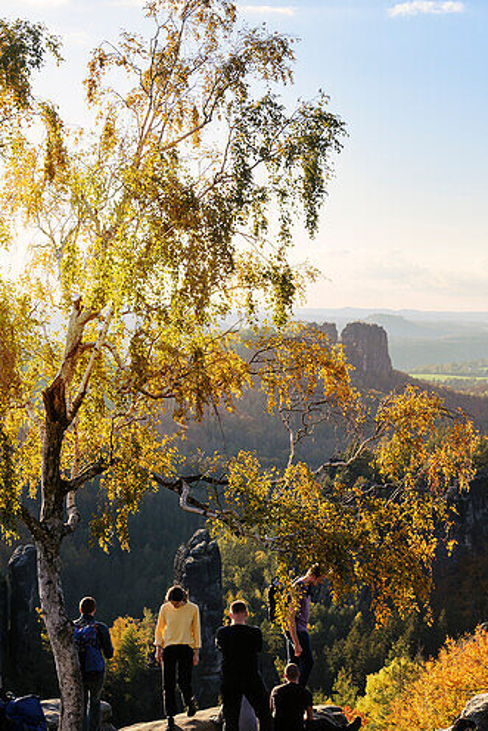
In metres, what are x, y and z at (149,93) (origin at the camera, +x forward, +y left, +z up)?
(19.71, 1.83, 5.33)

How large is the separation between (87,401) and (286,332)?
4.22m

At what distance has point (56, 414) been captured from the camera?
18.4 metres

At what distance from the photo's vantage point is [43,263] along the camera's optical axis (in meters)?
18.9

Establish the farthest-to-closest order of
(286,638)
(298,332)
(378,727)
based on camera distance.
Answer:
(378,727) > (298,332) > (286,638)

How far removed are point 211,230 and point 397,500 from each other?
6.35m

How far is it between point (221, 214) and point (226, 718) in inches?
365

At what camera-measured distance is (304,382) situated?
749 inches

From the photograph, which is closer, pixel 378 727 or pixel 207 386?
pixel 207 386

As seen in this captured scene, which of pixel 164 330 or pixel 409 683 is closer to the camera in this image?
pixel 164 330

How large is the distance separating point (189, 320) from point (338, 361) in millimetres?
3381

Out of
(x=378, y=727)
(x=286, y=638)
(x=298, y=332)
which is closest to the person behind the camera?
(x=286, y=638)

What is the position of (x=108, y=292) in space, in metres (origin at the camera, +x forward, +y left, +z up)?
(17.26, 2.42, 1.26)

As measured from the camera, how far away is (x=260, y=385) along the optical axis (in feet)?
62.7

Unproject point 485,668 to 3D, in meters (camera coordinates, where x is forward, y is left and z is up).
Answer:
(39.82, -11.03, -13.75)

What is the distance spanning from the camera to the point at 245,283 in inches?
731

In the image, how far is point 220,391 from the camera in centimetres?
1818

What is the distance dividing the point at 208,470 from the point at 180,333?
3019mm

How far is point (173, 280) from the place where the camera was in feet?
58.0

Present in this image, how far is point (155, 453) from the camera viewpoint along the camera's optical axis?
60.0 feet

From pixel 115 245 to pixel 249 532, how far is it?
19.1 ft

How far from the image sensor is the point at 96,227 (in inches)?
718

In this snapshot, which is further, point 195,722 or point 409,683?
point 409,683
